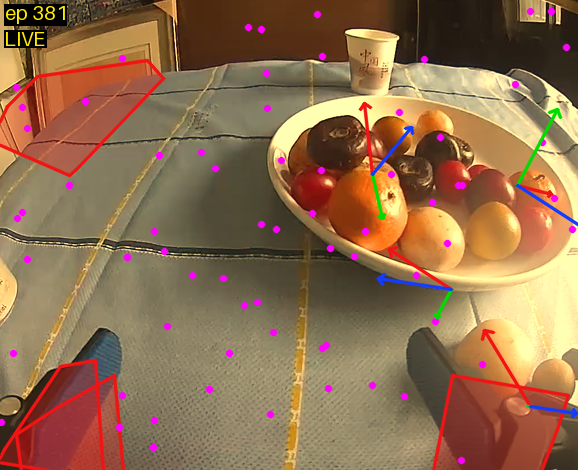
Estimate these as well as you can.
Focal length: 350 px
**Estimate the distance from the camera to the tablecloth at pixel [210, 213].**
26.9 cm

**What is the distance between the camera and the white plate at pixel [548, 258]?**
18.4 cm

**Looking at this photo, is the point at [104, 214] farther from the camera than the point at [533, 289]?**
yes

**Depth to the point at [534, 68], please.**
102.4 cm

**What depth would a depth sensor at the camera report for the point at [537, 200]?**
21.4 cm

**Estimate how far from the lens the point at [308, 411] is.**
15.8 cm

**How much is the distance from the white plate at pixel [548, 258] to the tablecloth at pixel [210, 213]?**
24.9 cm

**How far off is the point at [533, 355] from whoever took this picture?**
14.4 cm

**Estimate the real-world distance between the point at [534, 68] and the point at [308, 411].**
149.5 cm

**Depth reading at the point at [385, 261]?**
17.9 cm

